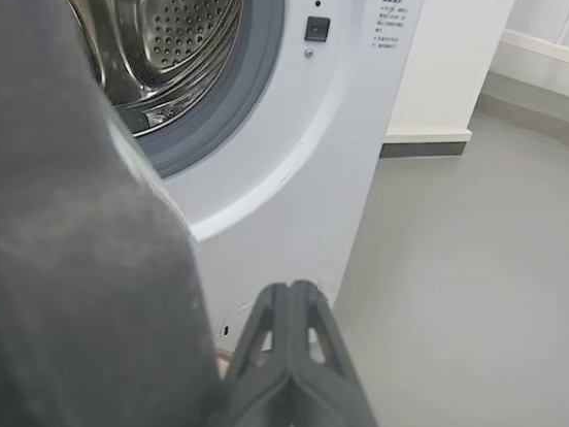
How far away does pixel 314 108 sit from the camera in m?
0.54

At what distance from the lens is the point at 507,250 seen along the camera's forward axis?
3.502 feet

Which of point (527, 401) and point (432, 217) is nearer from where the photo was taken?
point (527, 401)

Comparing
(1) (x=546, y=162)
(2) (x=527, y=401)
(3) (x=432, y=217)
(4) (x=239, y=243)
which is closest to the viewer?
(4) (x=239, y=243)

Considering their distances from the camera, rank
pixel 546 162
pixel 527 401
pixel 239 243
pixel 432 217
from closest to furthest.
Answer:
pixel 239 243 → pixel 527 401 → pixel 432 217 → pixel 546 162

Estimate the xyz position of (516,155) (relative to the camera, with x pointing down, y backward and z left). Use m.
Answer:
(-0.169, -1.448, -0.673)

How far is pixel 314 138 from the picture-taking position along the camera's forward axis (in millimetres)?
544

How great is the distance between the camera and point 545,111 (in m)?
1.66

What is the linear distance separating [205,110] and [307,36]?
122 mm

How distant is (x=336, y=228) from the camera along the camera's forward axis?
63.2 centimetres

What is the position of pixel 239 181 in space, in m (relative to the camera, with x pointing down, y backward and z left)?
(-0.035, -0.563, 0.049)

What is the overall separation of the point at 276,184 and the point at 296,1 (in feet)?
0.60

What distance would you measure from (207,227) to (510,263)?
72.9cm

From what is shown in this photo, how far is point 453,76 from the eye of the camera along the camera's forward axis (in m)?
1.29

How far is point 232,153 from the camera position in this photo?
1.784 ft

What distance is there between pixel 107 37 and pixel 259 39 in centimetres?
41.6

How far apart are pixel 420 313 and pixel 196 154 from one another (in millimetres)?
530

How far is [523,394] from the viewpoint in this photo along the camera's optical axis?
75.6cm

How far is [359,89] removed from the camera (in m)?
0.52

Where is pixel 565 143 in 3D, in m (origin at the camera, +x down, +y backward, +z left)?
(-0.220, -1.559, -0.882)

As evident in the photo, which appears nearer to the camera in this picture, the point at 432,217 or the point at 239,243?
the point at 239,243

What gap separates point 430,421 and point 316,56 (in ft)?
1.70

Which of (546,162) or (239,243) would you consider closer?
(239,243)
